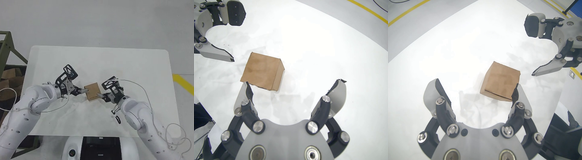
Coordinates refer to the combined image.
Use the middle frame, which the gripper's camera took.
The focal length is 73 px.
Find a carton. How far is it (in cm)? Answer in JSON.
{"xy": [262, 71], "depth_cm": 17.5}
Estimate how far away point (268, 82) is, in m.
0.17
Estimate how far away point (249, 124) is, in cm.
6.1
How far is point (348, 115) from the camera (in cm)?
21.1
